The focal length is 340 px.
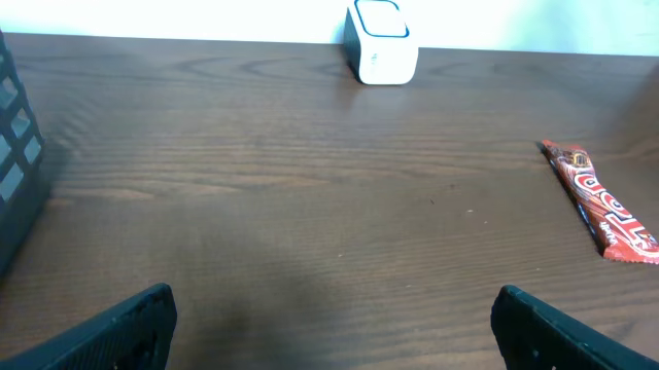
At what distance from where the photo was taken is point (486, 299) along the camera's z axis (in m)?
0.26

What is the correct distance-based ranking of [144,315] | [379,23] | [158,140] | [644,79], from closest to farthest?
[144,315] → [158,140] → [379,23] → [644,79]

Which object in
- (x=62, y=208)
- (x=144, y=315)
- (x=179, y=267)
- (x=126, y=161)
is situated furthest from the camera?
(x=126, y=161)

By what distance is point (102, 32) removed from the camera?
1.631ft

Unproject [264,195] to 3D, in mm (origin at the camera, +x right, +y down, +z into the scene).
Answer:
(-62, 9, 308)

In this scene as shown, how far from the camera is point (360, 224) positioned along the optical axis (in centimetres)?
29.9

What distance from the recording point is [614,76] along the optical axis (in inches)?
26.57

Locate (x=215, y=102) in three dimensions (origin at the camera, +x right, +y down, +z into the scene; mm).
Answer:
(-141, -103, 406)

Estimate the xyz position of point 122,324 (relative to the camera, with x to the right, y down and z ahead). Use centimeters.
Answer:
(-4.8, 3.2, 7.6)

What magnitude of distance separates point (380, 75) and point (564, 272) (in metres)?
0.33

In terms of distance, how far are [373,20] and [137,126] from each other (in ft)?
1.11

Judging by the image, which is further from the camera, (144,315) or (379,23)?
(379,23)

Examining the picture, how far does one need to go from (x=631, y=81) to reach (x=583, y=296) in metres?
0.63

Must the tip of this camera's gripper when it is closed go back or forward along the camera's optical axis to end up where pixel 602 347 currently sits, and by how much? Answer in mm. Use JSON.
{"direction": "back", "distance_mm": 35}

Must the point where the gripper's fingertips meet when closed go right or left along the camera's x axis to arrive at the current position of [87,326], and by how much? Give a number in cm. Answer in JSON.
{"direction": "left", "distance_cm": 5.1}

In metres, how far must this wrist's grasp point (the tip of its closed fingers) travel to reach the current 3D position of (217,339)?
0.15

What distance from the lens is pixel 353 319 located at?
23.5 centimetres

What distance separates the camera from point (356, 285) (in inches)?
10.04

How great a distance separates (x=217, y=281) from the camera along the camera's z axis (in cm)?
24.1

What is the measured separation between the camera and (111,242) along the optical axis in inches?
9.89

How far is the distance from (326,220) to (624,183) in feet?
1.24

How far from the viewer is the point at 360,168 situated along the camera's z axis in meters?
0.35

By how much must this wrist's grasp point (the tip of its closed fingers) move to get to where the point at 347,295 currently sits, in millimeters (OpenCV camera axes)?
(13, 47, 152)

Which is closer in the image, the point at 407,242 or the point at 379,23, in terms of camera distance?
the point at 407,242

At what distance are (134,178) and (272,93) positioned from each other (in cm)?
20.8

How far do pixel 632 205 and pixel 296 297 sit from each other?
0.40 m

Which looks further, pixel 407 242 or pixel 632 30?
pixel 632 30
